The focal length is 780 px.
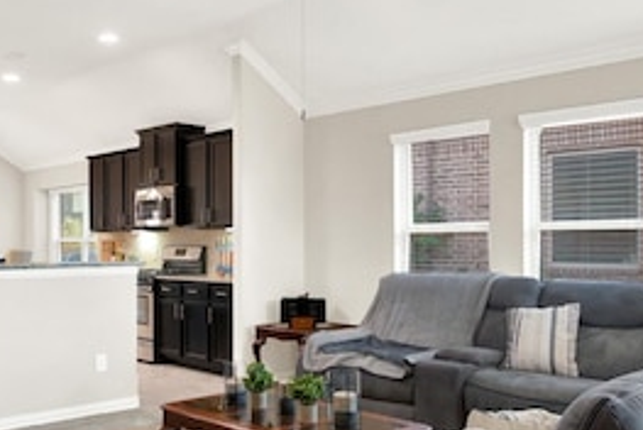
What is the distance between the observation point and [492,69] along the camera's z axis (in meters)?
5.69

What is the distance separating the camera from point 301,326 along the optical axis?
253 inches

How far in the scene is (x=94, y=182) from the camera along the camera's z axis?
9844 millimetres

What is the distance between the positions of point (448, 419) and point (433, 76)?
8.98 feet

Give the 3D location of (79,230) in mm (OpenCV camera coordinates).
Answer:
(-3391, 237, 10906)

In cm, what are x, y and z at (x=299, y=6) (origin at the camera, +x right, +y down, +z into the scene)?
(-16, -153, 582)

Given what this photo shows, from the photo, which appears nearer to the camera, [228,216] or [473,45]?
[473,45]

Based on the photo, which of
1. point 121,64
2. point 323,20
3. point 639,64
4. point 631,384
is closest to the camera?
point 631,384

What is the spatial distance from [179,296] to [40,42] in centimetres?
273

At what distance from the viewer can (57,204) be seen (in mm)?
11287

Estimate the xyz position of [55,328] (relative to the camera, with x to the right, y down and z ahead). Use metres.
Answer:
(-1.83, 0.79, 5.31)

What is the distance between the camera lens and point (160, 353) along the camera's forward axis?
8.11 m

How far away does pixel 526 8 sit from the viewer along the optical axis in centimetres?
500

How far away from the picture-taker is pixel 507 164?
563cm

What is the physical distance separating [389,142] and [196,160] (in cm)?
263

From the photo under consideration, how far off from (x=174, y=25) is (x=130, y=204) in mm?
3267

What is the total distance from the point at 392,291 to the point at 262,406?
2.13m

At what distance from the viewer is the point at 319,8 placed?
5775 mm

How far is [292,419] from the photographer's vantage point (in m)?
3.64

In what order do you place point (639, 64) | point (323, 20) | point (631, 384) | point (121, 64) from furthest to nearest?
point (121, 64) → point (323, 20) → point (639, 64) → point (631, 384)

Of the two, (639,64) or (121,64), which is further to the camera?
(121,64)

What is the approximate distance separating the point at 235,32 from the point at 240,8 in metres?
0.54

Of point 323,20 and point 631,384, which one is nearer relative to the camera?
point 631,384
